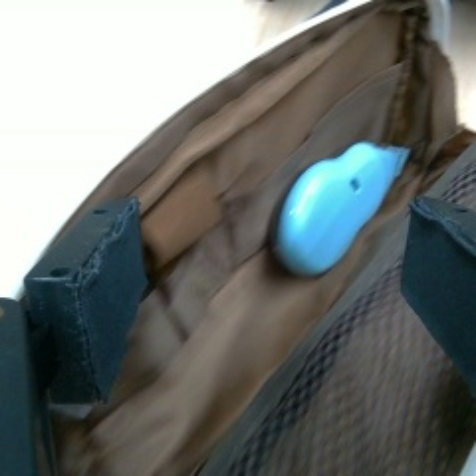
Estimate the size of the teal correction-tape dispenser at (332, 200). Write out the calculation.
True size ≈ 6.9 cm
Endpoints: (285, 264), (374, 145)
Size in the image = √((374 − 285)² + (264 − 145)²) = 149 px
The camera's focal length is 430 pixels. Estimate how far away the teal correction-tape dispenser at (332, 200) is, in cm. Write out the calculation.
Depth = focal length × true size / size in the image = 430 × 6.9 / 149 = 19.9 cm
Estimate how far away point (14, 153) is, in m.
0.23
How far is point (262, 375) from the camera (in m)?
0.18
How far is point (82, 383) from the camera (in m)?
0.08
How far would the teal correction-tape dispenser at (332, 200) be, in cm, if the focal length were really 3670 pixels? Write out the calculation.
Depth = focal length × true size / size in the image = 3670 × 6.9 / 149 = 170.0 cm
